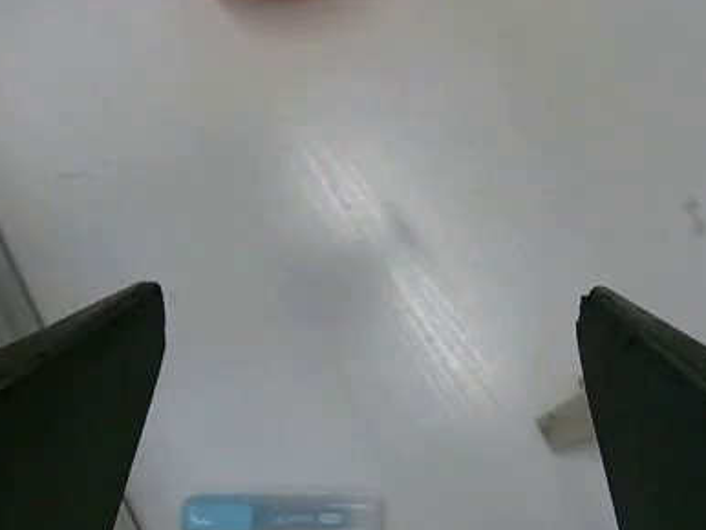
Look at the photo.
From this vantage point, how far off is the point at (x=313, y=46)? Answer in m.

About 0.516 m

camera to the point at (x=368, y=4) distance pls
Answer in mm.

About 517 mm

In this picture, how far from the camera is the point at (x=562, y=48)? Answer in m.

About 0.478 m

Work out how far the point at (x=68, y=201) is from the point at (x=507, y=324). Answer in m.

About 0.320 m

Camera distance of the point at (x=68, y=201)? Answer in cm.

About 52.2 cm

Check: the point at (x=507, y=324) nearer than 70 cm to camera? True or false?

True

